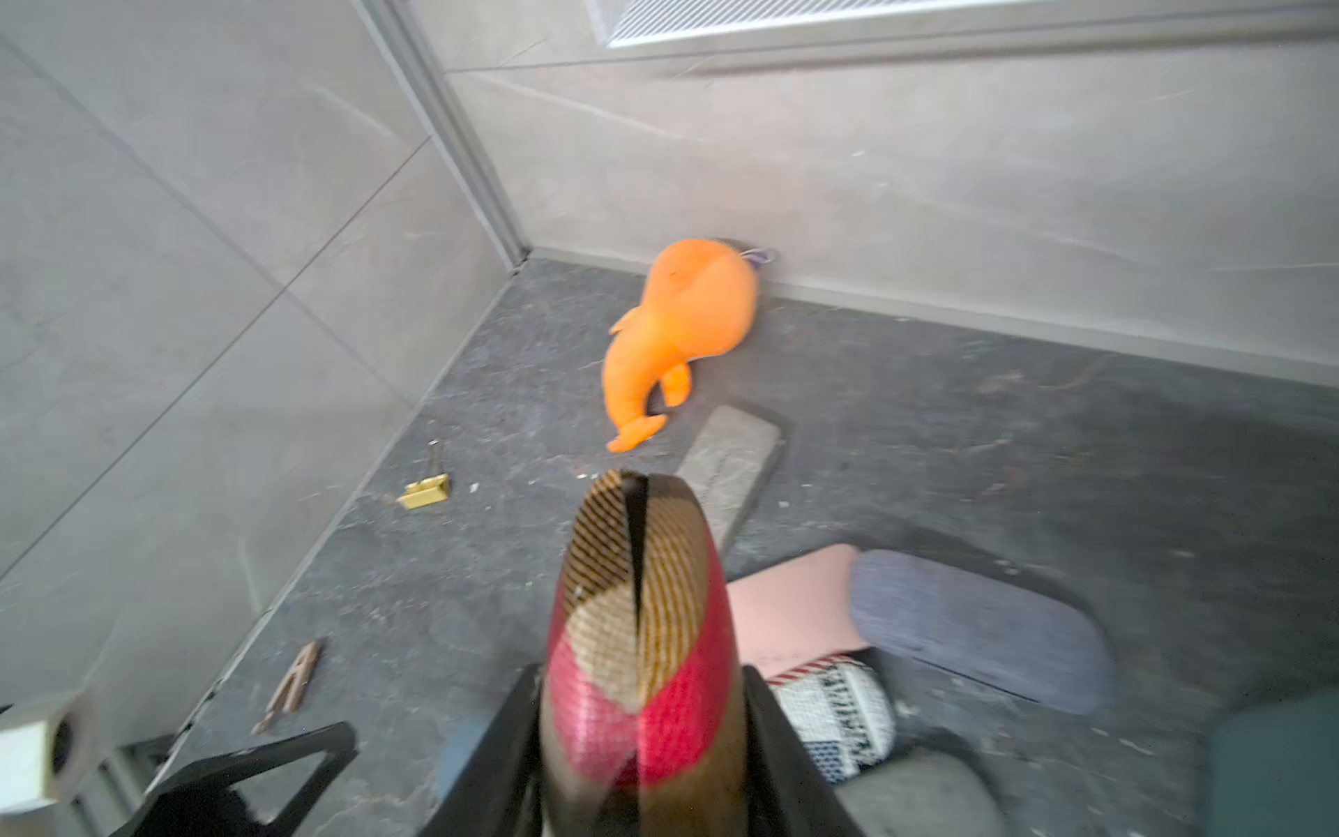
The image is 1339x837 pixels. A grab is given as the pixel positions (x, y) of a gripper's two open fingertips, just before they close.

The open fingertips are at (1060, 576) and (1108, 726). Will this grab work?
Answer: No

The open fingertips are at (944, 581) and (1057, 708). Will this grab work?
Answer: No

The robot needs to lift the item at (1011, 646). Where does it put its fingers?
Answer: [[972, 567], [972, 702]]

